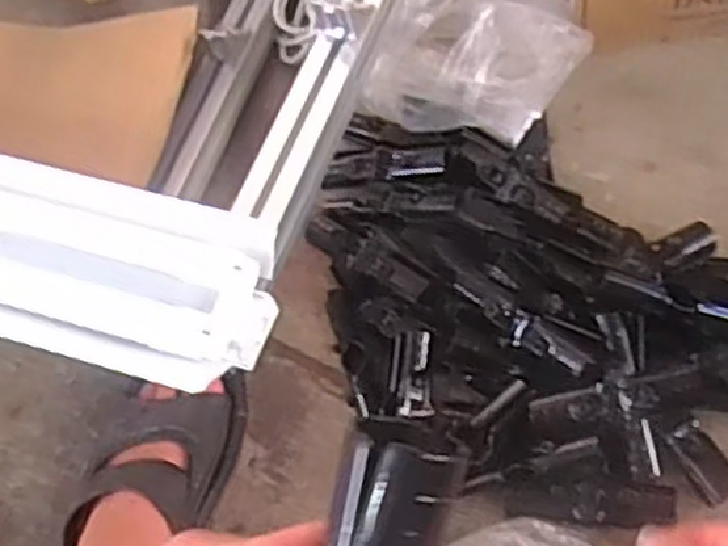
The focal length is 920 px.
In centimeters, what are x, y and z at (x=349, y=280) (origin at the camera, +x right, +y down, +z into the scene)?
(-1.0, 0.6, 81.5)

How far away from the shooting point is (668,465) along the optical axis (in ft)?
2.279

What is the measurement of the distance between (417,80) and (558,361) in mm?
313

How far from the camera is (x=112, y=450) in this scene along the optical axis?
775 mm

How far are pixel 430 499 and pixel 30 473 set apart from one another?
2.117 ft

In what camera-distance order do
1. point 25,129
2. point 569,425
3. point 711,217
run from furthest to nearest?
point 25,129
point 711,217
point 569,425

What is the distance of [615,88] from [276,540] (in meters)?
0.724

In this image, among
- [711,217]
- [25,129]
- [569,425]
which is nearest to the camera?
[569,425]

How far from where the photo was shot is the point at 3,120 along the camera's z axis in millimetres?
991

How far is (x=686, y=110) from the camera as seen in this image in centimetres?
86.6

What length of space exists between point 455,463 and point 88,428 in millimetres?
626

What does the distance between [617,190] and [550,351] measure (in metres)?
0.207

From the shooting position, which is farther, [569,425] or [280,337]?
[280,337]

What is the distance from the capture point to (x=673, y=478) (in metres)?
0.692

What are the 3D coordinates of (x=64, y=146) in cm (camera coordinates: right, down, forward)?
(-28.8, -12.5, 94.7)

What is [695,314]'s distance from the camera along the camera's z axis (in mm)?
691

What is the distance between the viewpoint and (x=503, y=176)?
0.824 m

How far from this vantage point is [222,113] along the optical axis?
935 millimetres

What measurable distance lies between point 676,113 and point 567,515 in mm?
412

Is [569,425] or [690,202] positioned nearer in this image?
[569,425]

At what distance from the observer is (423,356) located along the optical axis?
74.4 centimetres

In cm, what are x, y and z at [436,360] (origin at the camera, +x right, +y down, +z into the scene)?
(6.0, 7.0, 74.9)
